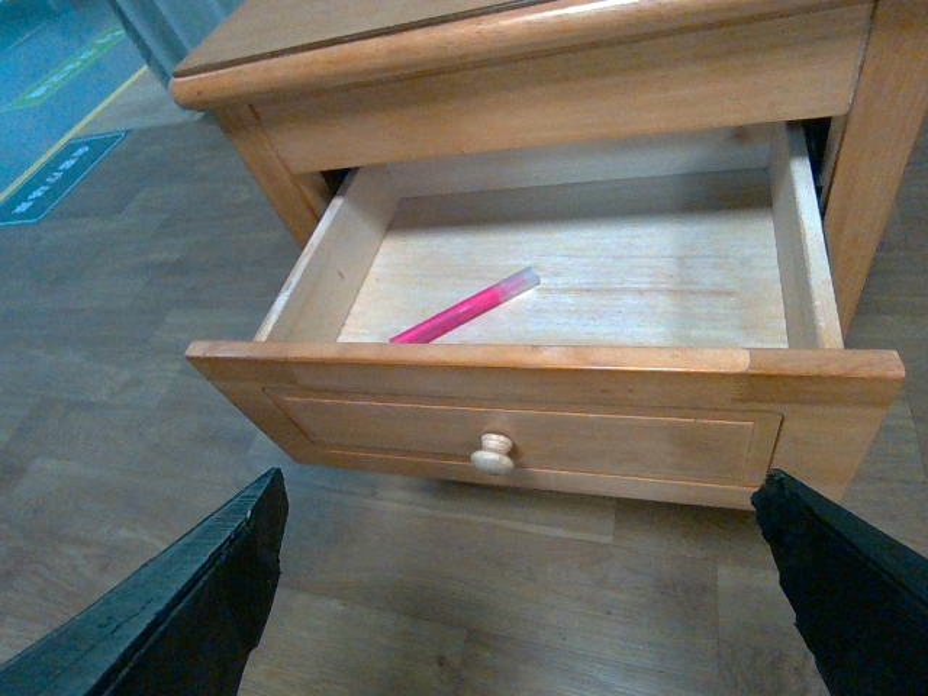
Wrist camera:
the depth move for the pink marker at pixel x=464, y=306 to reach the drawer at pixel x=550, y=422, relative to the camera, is closer
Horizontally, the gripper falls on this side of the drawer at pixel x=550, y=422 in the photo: left
